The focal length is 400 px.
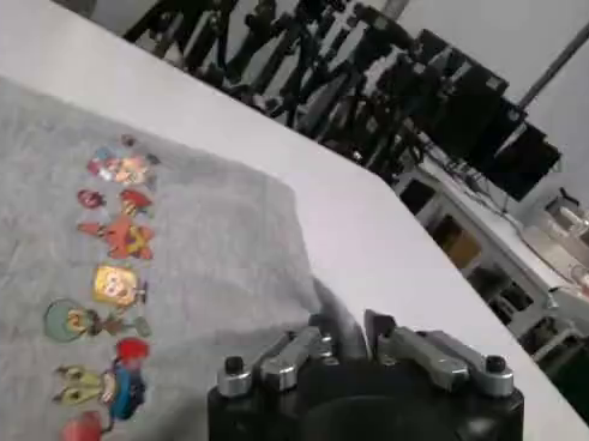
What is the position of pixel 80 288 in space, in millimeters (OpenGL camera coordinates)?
(-94, -30, -184)

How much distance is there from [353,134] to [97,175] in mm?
1138

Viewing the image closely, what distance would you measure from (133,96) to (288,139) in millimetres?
237

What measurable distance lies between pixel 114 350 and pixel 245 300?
0.274 feet

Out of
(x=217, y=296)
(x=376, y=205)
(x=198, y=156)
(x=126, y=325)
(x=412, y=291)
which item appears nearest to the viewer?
(x=126, y=325)

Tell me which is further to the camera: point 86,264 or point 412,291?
point 412,291

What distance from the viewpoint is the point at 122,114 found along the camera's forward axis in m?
0.338

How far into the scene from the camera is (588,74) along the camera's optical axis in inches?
91.92

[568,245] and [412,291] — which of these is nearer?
[412,291]

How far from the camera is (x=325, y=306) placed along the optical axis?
0.285 m

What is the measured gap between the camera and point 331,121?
132.6 cm

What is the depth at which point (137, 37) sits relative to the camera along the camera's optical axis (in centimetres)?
104.9

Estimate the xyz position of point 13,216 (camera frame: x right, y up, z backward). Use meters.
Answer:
(-0.128, 0.002, -0.192)

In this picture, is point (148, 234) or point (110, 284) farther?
point (148, 234)

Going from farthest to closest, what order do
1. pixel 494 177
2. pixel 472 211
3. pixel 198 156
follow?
pixel 494 177, pixel 472 211, pixel 198 156

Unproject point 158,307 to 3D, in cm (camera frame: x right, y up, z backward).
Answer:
(-6.6, -4.3, -19.9)

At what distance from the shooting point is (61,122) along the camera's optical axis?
271 millimetres

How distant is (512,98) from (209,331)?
8.624 feet

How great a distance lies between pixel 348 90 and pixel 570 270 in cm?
100.3

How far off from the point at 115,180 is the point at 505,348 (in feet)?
1.468

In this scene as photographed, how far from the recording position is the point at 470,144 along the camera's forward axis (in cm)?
150.6

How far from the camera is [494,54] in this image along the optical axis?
205.1cm

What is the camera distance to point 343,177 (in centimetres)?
58.8
